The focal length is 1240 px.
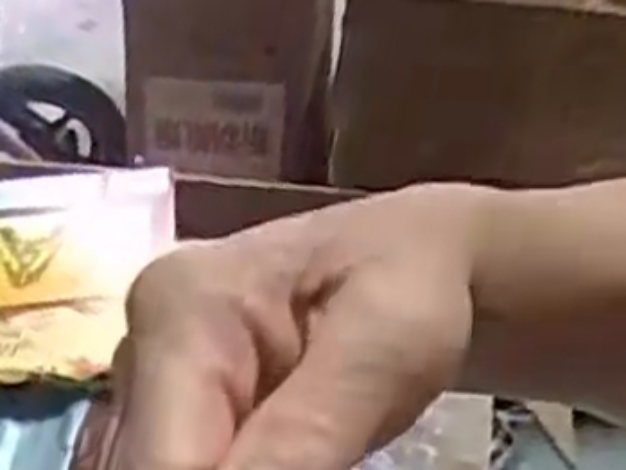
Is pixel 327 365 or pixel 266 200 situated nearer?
pixel 327 365

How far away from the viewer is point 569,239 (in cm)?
37.5

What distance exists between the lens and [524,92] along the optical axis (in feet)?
4.66

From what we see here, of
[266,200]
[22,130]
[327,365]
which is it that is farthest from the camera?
[22,130]

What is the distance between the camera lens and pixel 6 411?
53.3cm

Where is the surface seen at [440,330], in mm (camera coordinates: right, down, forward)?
(27, 21, 270)

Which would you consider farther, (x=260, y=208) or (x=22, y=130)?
(x=22, y=130)

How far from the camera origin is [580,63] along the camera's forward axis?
135.0 cm

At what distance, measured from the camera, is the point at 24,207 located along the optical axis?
25.20 inches

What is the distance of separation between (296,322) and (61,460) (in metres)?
0.26

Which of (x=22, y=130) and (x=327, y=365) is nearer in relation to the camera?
(x=327, y=365)

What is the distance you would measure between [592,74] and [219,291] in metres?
1.14

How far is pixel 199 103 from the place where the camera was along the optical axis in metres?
1.65

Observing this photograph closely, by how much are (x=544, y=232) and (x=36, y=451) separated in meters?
0.25

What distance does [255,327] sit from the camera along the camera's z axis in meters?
0.26

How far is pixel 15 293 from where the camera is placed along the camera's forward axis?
58.8 cm

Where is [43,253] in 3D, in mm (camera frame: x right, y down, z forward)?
(-135, 9, 614)

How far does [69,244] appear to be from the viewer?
62.4cm

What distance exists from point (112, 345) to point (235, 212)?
3.017 feet

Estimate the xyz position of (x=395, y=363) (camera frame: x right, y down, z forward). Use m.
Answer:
(0.017, 0.026, 0.258)

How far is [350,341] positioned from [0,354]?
0.33m

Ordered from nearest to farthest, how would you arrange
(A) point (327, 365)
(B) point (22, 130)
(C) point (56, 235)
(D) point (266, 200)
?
(A) point (327, 365)
(C) point (56, 235)
(D) point (266, 200)
(B) point (22, 130)
